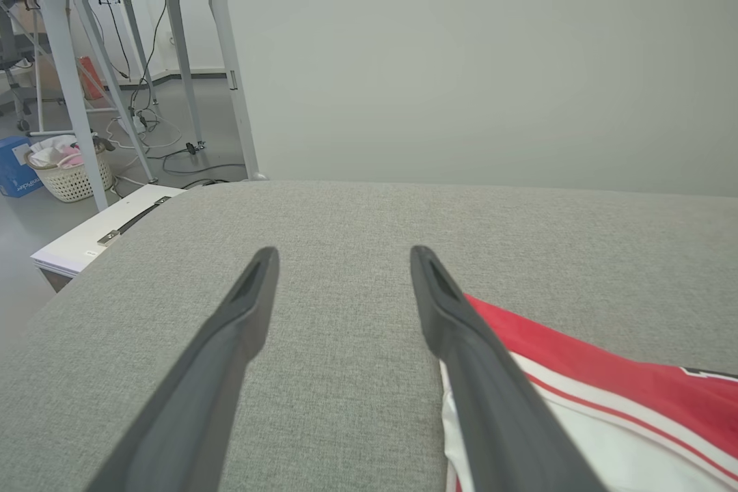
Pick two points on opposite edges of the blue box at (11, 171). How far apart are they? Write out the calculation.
True size ≈ 22.7 cm
Edges: (0, 139), (20, 195)
Size in the image = √((20 − 0)² + (195 − 139)²) = 59 px
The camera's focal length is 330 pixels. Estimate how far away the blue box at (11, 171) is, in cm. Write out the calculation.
Distance = focal length × true size / size in the image = 330 × 22.7 / 59 = 127.0 cm
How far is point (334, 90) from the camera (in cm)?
60.2
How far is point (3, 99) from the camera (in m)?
2.255
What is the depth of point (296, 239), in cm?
33.5
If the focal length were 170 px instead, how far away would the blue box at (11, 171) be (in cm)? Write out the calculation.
Distance = focal length × true size / size in the image = 170 × 22.7 / 59 = 65.4 cm
